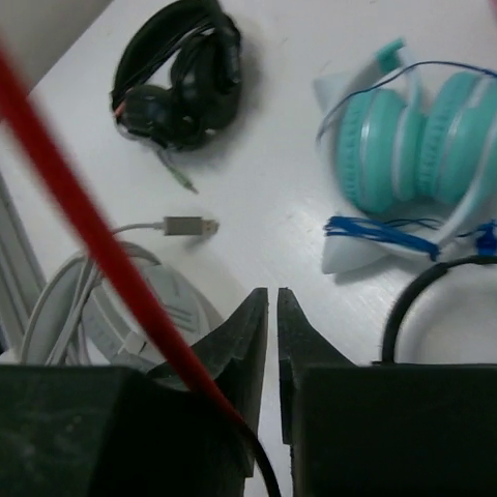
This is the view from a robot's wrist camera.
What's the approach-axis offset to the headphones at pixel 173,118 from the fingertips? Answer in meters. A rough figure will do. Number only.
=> 0.24
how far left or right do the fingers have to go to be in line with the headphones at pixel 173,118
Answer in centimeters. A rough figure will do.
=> 10 to the left
